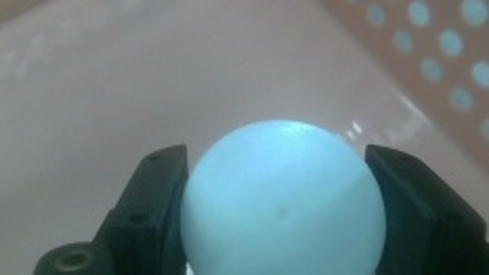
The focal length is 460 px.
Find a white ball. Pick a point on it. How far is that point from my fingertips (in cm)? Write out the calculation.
Where the fingertips would meet: at (272, 183), depth: about 11.4 cm
White ball: at (282, 221), depth: about 7.5 cm
Ahead = object depth - fingertip depth = 7.5 - 11.4 = -3.9 cm
Right of the fingertips: about -0.2 cm
Down from the fingertips: about 0.4 cm
Straight-line distance = sqrt(ahead^2 + right^2 + down^2) = sqrt((-3.9)^2 + (-0.2)^2 + 0.4^2) = 3.9 cm
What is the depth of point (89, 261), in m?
0.068
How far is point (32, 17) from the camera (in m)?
0.200
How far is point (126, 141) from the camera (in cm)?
17.9
